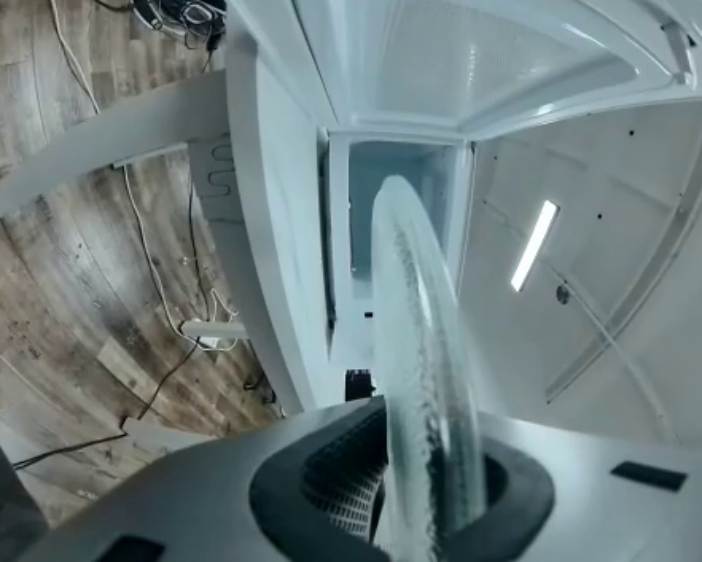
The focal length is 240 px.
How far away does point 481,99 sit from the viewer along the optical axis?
0.173m

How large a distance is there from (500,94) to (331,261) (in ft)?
1.102

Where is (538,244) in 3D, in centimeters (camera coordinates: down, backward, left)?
(-47.2, -245.5, -236.0)

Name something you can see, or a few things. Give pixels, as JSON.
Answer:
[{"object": "plate", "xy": [417, 347]}]

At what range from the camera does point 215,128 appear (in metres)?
0.149

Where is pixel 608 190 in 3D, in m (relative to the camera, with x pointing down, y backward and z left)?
(-1.117, -1.767, -3.026)

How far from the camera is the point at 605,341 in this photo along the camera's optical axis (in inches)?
70.20

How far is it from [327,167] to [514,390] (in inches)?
155.11

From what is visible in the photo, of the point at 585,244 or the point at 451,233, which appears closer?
the point at 451,233

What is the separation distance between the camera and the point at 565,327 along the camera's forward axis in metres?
2.438

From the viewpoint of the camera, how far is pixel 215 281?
1.228m

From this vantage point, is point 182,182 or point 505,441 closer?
point 505,441

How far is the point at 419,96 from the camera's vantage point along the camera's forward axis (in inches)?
7.97

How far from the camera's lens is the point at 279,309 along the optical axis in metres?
0.224

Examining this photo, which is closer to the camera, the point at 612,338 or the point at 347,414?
the point at 347,414

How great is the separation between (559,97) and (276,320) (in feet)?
0.983

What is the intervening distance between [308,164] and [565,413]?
3.996m

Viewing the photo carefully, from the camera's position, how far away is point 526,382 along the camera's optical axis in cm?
291.1
